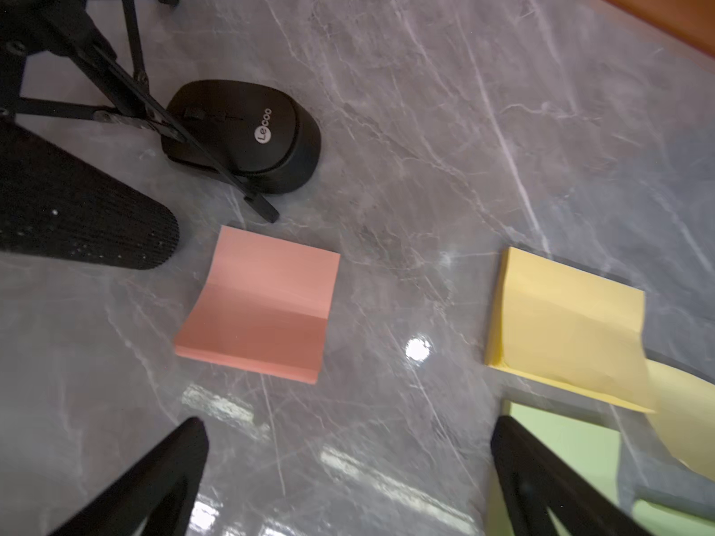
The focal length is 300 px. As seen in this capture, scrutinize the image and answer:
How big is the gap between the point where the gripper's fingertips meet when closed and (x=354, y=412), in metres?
0.098

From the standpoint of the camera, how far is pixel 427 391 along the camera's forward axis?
19.5cm

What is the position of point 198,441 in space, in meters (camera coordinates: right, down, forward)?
(-0.047, 0.048, 0.087)

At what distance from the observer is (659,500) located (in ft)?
0.674

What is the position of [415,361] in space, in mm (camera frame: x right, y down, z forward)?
(37, 57, 197)

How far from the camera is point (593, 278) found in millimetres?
212

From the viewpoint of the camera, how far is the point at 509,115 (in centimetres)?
23.1

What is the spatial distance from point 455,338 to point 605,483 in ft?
0.398

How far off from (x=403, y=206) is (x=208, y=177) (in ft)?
0.425

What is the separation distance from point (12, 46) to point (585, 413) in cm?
34.7

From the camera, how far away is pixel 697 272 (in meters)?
0.233

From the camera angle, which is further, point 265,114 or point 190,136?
point 265,114

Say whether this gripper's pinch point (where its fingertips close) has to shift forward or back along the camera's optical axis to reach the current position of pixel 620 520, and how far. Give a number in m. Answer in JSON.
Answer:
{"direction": "back", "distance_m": 0.033}

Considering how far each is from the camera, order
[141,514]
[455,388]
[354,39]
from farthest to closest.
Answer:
1. [354,39]
2. [455,388]
3. [141,514]

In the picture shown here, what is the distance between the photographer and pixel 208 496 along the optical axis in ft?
0.562

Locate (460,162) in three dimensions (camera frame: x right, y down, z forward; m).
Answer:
(0.075, -0.072, 0.220)

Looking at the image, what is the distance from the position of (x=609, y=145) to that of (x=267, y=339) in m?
0.289

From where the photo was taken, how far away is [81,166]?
4.28 inches

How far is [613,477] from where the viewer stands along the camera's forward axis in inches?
7.61

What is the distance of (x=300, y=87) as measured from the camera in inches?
8.34

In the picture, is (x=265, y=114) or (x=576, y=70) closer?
(x=265, y=114)

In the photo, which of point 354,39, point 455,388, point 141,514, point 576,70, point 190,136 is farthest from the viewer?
point 576,70

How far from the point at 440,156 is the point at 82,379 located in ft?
0.862

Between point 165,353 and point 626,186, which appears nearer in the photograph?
point 165,353

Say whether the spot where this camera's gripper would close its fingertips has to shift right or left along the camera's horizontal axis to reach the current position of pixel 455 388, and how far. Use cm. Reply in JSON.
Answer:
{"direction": "right", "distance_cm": 6.5}

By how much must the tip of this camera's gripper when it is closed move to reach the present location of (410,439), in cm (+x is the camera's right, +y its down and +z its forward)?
(3.5, 5.1, 9.4)

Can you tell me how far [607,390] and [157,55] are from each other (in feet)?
1.169
